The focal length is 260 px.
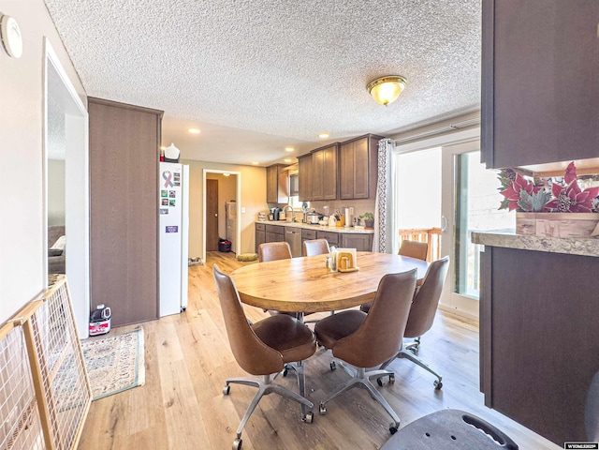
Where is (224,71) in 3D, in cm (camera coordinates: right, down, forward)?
(-59, -120, 204)

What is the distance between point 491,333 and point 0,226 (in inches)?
69.8

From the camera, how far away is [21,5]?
1.14 m

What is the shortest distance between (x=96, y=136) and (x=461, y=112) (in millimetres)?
3791

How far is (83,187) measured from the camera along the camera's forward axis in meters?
2.45

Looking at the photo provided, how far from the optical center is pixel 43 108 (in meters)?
1.37

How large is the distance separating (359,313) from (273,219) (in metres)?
4.79

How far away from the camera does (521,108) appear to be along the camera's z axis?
77cm

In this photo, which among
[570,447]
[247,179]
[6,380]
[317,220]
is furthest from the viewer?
[247,179]

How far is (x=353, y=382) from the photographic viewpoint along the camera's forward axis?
64.7 inches

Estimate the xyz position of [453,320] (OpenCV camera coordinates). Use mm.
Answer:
(1692, 1044, 2869)

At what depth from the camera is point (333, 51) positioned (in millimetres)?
1765

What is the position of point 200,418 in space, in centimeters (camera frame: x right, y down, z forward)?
(-57, 111, 150)

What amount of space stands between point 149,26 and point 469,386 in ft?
10.1

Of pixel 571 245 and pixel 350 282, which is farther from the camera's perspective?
pixel 350 282

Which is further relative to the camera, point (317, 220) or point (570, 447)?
point (317, 220)

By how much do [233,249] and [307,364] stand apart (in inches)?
209

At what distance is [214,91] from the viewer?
2.38m

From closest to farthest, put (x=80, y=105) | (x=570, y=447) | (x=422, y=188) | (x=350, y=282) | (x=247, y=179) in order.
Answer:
(x=570, y=447), (x=350, y=282), (x=80, y=105), (x=422, y=188), (x=247, y=179)

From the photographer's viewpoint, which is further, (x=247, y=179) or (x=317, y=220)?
(x=247, y=179)

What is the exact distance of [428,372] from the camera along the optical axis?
195cm

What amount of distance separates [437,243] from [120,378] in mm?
4106

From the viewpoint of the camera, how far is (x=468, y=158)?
9.78ft
